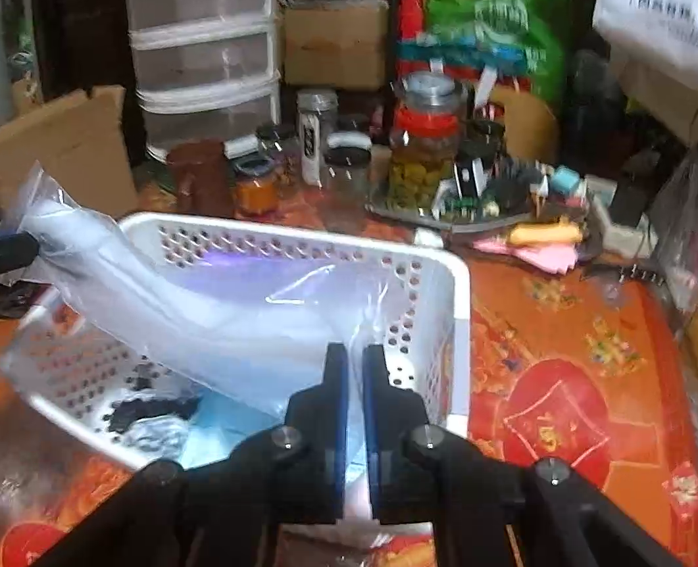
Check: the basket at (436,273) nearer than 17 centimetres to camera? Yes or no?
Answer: No.
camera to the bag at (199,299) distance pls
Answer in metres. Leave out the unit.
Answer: 0.160
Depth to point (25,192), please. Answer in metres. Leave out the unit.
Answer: 0.171
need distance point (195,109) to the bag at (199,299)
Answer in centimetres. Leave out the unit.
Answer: 46.3
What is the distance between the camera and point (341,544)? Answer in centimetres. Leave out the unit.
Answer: 24.3
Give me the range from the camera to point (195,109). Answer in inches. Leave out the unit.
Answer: 20.2
